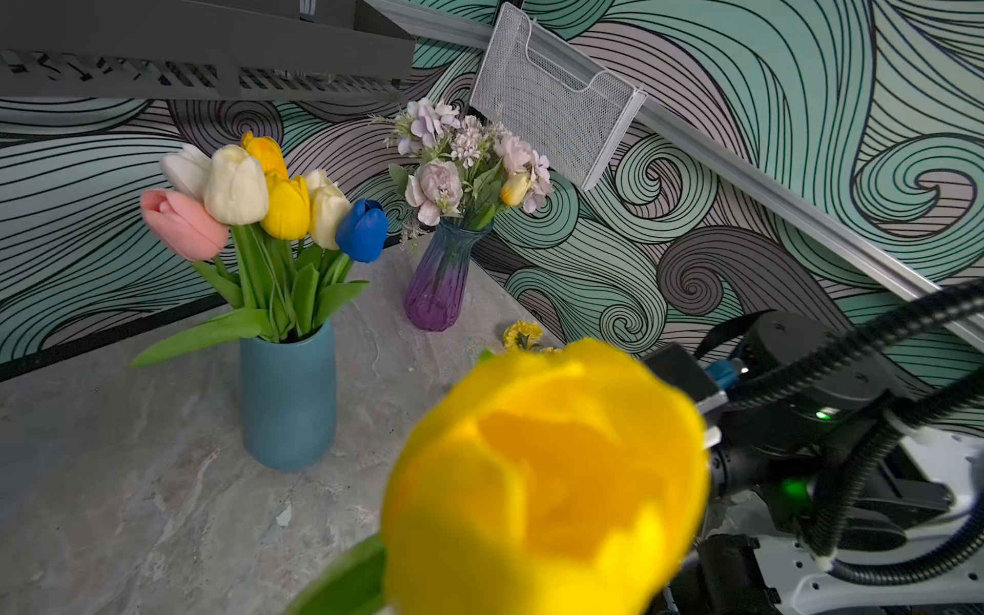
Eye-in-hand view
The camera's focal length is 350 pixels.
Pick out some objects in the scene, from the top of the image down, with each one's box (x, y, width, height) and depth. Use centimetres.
- dark gray metal shelf: [0, 0, 415, 104]; 23.5 cm
- silver mesh basket: [470, 3, 176, 188]; 55.3 cm
- pale pink flower: [494, 134, 41, 42]; 47.5 cm
- white tulip: [160, 144, 52, 57]; 21.5 cm
- white tulip: [204, 145, 65, 80]; 20.7 cm
- pale pink flower: [404, 160, 59, 66]; 38.2 cm
- white tulip: [309, 181, 44, 69]; 24.8 cm
- pink tulip: [140, 190, 89, 71]; 20.1 cm
- blue tulip: [336, 199, 53, 64]; 23.8 cm
- purple glass vase: [404, 220, 88, 112]; 59.6 cm
- teal vase: [240, 320, 97, 151]; 32.2 cm
- small yellow flower: [503, 321, 40, 30]; 67.4 cm

